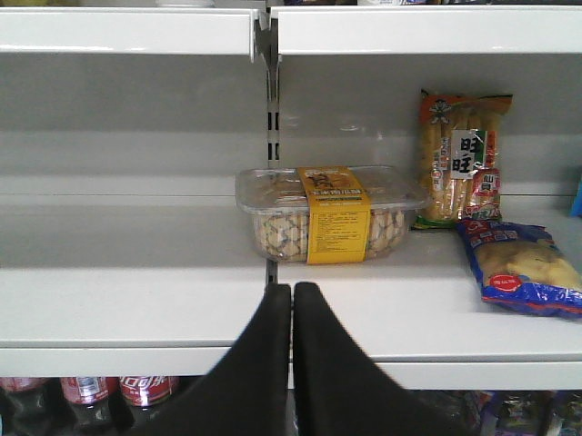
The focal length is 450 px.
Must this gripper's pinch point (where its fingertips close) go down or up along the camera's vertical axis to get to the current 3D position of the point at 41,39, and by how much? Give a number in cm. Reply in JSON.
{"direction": "up", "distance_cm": 14.6}

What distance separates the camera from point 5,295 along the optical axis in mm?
512

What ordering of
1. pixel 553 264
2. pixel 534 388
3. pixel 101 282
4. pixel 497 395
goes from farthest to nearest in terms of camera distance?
pixel 497 395 → pixel 101 282 → pixel 553 264 → pixel 534 388

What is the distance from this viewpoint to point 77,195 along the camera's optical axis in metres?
0.753

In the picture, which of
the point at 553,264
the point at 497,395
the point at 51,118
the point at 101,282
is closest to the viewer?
the point at 553,264

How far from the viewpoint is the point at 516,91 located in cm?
67.9

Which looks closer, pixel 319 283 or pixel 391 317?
pixel 391 317

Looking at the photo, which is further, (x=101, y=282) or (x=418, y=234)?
(x=418, y=234)

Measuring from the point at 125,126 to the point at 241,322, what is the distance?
1.329ft

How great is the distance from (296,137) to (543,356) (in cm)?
44.4

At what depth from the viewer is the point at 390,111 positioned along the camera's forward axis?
0.692m

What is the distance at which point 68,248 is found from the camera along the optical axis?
0.619m

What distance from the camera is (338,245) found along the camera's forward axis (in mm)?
547

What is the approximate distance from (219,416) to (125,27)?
1.036 ft

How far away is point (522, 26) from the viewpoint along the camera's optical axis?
0.990ft

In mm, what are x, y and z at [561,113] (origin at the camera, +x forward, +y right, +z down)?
(695, 417, -140)

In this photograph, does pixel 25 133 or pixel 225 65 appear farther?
pixel 25 133

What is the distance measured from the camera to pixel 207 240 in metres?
0.640

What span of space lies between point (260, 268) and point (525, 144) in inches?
18.44

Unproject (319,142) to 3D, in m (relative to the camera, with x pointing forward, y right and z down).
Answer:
(0.713, 0.046, -0.098)

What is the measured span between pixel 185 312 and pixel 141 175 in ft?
1.092

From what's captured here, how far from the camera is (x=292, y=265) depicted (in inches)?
22.29

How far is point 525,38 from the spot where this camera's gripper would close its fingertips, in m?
0.280

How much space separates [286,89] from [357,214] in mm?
257

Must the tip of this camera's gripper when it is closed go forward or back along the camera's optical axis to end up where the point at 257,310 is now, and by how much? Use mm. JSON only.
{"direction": "back", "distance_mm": 21}

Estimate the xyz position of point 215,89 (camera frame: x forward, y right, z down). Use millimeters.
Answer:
(682, -114, -174)

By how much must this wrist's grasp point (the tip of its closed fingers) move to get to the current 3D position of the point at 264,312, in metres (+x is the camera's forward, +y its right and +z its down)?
(-0.023, -0.006, -0.006)
